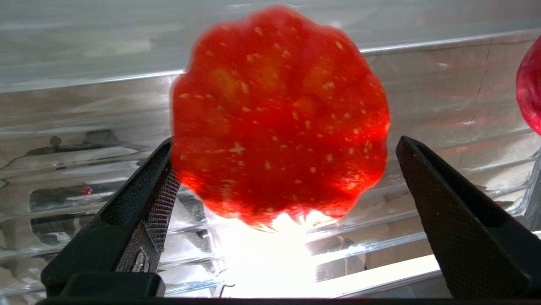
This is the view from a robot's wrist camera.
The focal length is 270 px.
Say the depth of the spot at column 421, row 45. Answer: ~8.6 inches
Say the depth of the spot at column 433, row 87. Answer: ~9.1 inches
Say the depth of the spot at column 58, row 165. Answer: ~7.7 inches
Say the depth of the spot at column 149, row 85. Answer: ~7.6 inches
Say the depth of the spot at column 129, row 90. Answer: ~7.6 inches
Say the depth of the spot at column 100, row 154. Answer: ~7.7 inches
